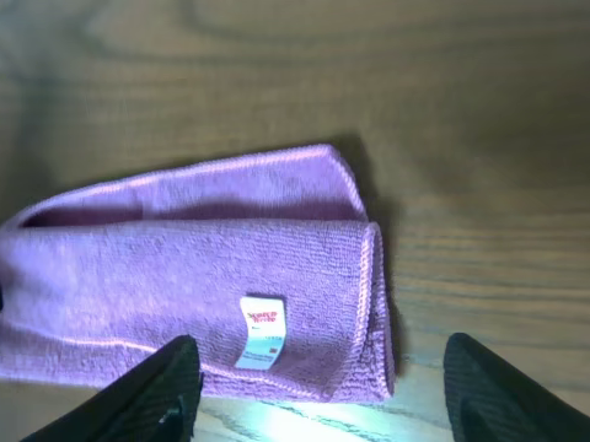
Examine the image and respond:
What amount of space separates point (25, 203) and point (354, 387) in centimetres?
26.0

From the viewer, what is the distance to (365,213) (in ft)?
0.61

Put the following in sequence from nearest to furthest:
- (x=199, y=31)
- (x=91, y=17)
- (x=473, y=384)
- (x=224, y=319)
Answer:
(x=473, y=384) → (x=224, y=319) → (x=199, y=31) → (x=91, y=17)

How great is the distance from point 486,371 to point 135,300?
0.663 ft

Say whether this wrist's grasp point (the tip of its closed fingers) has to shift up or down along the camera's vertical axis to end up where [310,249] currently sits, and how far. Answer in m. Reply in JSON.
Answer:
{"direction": "up", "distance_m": 0.021}

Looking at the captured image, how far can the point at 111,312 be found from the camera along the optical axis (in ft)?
0.78

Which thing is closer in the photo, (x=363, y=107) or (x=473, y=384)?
(x=473, y=384)

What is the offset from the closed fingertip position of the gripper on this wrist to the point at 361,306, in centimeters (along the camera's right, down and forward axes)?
(2.5, 0.4, 8.4)

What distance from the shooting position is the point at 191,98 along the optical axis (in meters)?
0.24

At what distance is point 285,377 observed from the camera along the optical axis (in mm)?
186

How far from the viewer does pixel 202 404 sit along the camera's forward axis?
0.23 meters

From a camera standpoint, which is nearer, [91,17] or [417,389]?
[417,389]

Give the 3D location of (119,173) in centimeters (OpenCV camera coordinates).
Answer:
(-11.0, -3.0, 25.8)

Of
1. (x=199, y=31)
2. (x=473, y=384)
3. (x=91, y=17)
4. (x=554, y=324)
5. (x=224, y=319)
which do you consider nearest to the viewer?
(x=473, y=384)

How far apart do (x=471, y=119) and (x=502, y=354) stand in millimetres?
105

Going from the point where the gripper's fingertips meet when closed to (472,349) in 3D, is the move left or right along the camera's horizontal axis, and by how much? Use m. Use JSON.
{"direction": "right", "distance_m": 0.031}

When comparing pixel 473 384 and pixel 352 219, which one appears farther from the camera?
pixel 352 219

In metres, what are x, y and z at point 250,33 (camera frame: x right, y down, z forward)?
(-0.025, -0.106, 0.227)

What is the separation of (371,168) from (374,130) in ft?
0.06

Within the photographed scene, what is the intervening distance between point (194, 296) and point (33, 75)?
21.5 cm

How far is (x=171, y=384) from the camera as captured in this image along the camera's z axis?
0.259 feet

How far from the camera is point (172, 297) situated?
219 mm

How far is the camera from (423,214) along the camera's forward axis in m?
0.18

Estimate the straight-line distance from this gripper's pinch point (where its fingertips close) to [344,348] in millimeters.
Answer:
94

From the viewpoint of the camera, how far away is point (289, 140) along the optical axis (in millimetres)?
213

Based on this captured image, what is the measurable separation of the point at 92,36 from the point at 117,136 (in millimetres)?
76

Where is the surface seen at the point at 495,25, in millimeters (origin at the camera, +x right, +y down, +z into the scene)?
(92, -90, 175)
